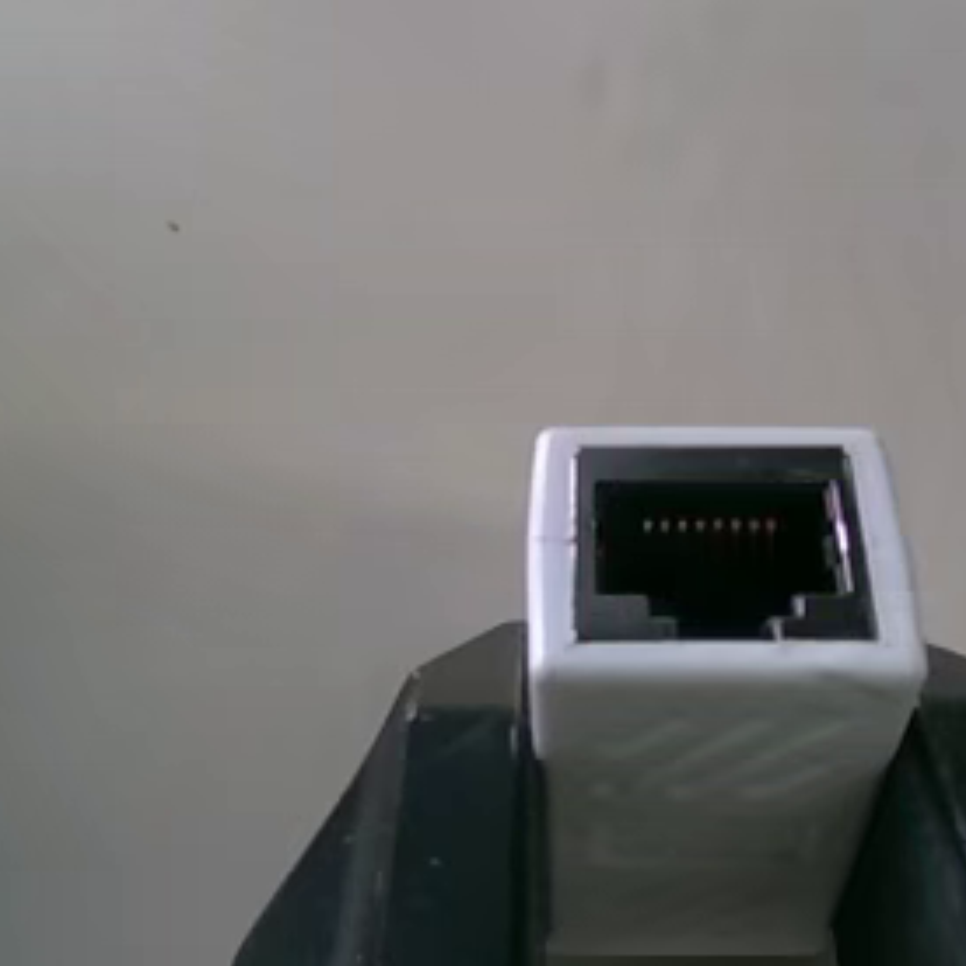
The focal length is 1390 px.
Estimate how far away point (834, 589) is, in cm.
8.2
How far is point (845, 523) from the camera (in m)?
0.08
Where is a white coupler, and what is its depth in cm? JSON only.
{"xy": [719, 670], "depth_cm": 7.3}
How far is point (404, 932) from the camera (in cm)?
6.5
